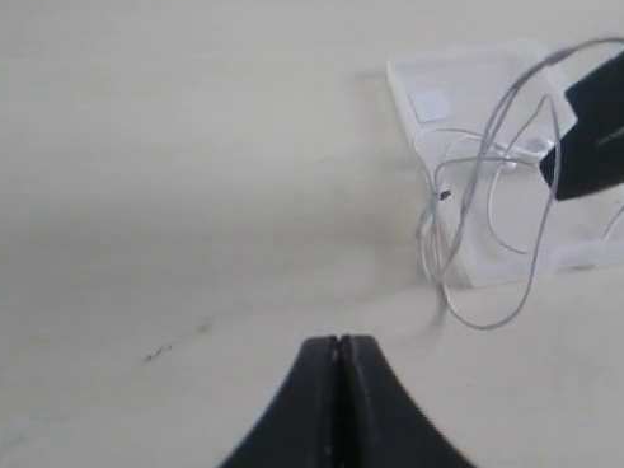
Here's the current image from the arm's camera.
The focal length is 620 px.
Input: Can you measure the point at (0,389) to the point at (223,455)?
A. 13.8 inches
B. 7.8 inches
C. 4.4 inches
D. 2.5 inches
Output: C.
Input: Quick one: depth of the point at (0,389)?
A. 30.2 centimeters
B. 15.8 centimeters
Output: A.
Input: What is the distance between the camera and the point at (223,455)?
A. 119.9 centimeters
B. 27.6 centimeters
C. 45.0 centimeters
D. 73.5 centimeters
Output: B.
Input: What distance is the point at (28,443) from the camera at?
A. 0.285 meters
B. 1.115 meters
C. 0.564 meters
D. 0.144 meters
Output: A.
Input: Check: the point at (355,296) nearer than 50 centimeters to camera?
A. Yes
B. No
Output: A.
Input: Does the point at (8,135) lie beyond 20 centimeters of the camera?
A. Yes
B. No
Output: A.
